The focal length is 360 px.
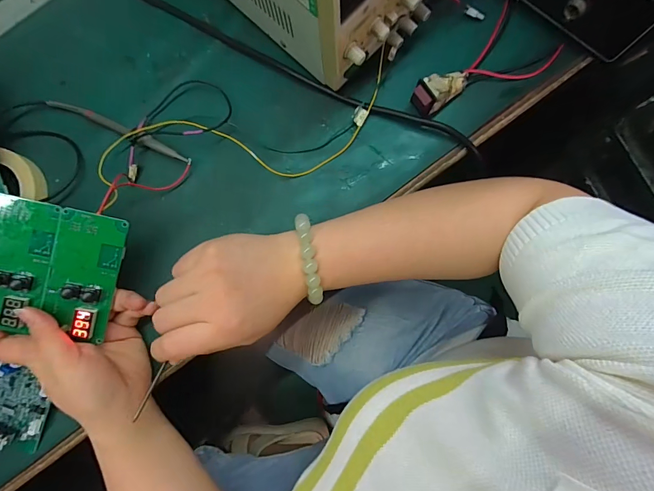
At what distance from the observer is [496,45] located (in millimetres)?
364

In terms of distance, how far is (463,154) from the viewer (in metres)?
0.35

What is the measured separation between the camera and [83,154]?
0.36 meters

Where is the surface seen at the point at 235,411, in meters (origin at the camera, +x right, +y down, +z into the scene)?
(-0.202, 0.368, 0.798)

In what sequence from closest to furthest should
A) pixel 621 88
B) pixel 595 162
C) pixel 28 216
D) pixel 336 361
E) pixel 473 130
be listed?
pixel 28 216 → pixel 473 130 → pixel 336 361 → pixel 621 88 → pixel 595 162

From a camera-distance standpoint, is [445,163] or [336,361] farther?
[336,361]

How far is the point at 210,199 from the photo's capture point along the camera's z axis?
0.36 metres

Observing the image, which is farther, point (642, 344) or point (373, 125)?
point (373, 125)

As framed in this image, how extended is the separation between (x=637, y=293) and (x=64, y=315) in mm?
381

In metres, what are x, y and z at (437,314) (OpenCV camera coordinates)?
(0.151, 0.094, 0.491)

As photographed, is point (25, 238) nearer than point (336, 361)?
Yes

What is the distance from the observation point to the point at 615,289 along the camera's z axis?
17.9 cm

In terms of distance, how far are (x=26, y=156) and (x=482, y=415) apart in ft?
1.51

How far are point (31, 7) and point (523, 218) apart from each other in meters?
0.53

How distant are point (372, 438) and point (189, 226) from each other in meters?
0.25

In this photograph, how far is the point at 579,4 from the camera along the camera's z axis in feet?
1.02

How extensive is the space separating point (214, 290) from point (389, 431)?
151mm

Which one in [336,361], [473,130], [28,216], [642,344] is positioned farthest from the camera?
[336,361]

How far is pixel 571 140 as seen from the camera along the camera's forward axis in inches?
30.73

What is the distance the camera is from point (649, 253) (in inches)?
7.54

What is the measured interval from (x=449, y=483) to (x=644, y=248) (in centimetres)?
16.2

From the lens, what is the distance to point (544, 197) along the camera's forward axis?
26.8cm

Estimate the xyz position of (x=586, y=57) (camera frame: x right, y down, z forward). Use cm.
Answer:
(25.5, -18.5, 35.4)
